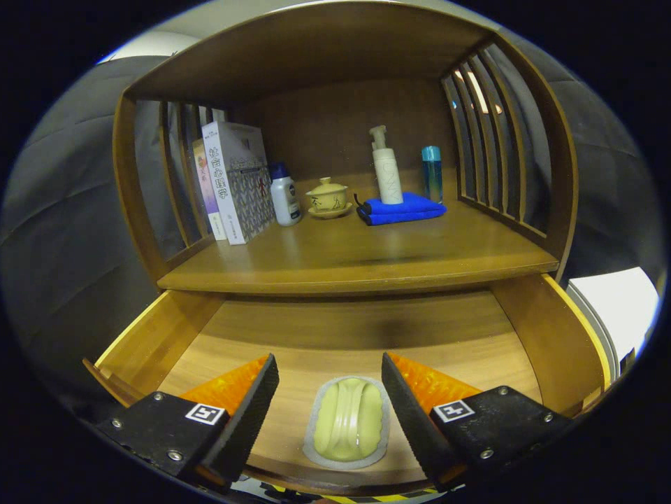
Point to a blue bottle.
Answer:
(432,171)

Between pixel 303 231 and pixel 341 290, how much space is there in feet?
0.634

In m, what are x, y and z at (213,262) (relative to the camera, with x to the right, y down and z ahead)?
(-0.178, 0.017, 0.302)

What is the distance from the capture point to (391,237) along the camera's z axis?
0.298 meters

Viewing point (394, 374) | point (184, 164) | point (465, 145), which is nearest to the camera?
point (394, 374)

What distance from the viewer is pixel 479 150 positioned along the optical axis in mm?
323

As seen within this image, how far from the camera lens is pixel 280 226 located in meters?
0.429

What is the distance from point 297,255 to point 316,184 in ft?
0.933

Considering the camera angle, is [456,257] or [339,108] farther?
[339,108]

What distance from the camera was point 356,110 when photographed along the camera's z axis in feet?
1.369

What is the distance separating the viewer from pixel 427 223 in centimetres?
33.6

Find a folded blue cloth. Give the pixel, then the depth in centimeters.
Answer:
[402, 210], 35.5 centimeters

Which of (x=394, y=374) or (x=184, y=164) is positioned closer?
(x=394, y=374)

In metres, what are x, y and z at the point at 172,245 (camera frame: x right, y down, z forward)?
(-0.267, -0.016, 0.307)

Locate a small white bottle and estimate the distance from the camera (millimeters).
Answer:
(284, 196), 393 millimeters

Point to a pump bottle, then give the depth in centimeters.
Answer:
[387,171], 39.6 centimeters

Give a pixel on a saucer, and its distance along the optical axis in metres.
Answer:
(330,214), 0.415 metres

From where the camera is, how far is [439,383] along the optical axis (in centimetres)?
8.9

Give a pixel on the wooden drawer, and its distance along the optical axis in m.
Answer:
[356, 329], 0.297 m

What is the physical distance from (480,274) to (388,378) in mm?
142

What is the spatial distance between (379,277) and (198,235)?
343 mm

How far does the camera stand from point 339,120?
43.3cm

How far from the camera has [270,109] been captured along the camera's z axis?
16.88 inches
